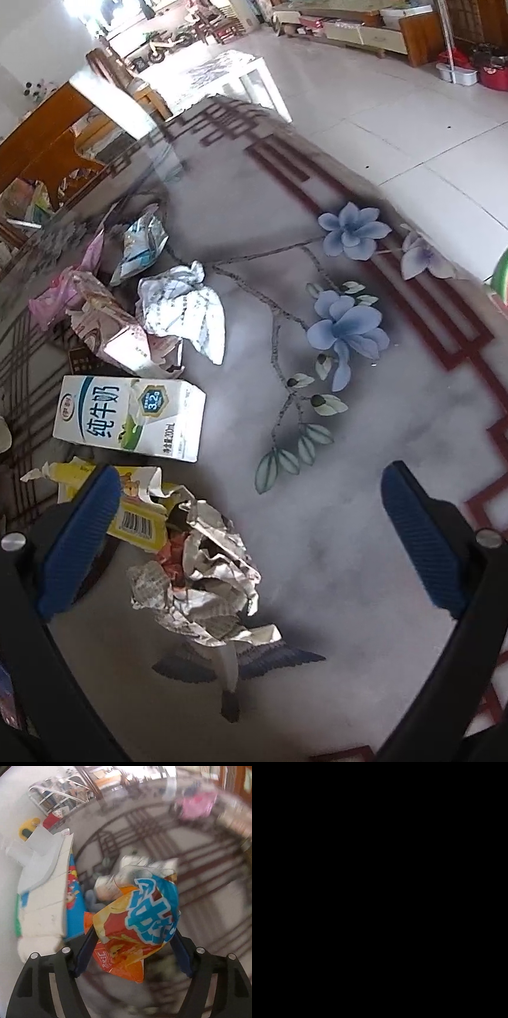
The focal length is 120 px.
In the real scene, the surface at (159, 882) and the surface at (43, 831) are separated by 27.8 cm, point to point.
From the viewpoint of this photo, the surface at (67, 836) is 25.9 cm away.
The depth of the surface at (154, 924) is 7.8 cm.
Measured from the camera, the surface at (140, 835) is 21.7 cm away.
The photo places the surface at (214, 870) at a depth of 15.4 cm.
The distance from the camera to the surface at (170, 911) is 7.4 cm.
